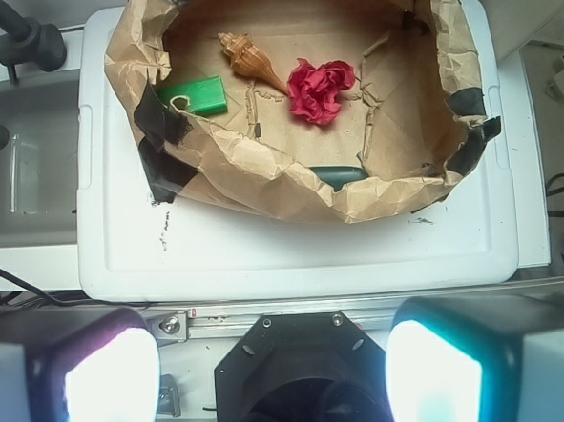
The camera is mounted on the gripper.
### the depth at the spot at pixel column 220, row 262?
It's roughly 11.3 in from the lens.

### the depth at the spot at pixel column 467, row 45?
It's roughly 8.0 in from the lens.

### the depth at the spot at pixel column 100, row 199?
It's roughly 11.4 in from the lens.

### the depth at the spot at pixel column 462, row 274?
It's roughly 11.7 in from the lens.

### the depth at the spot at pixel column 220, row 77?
It's roughly 11.7 in from the lens.

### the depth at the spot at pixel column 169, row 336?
It's roughly 11.4 in from the lens.

